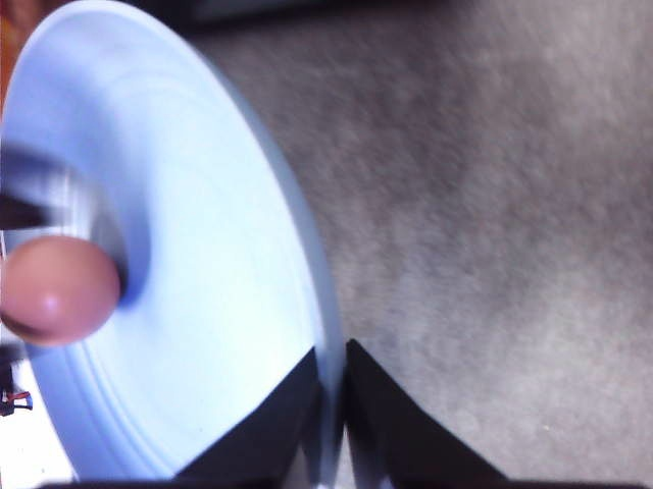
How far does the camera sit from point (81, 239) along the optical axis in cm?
18.3

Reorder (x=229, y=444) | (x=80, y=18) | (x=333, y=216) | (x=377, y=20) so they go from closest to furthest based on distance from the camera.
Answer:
(x=229, y=444)
(x=80, y=18)
(x=377, y=20)
(x=333, y=216)

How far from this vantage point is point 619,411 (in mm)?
146

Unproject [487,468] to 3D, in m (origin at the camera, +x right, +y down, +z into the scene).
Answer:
(0.022, 0.033, 0.069)

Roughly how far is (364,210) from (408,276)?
1.33 inches

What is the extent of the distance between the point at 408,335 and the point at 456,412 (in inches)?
1.34

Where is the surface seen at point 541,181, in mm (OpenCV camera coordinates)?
(68, -20, 153)

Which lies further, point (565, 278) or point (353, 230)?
point (353, 230)

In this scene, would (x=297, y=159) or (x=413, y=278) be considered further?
(x=297, y=159)

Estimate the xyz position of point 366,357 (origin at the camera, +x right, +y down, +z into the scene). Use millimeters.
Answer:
(8, 27, 111)

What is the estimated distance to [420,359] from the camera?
7.41 inches

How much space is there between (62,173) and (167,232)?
0.07 m

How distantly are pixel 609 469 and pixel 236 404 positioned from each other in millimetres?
124

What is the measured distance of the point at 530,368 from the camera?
0.531ft

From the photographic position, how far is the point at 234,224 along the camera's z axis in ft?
0.47

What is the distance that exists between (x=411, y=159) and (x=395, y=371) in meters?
0.09

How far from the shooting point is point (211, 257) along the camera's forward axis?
0.504 feet

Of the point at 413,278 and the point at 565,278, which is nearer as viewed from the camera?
the point at 565,278

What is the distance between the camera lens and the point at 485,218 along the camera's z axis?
0.17 meters

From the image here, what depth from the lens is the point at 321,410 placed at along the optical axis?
0.09 meters

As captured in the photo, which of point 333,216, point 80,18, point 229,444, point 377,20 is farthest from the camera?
point 333,216

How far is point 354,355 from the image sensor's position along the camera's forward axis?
113 millimetres

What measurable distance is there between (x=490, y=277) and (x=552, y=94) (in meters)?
0.06
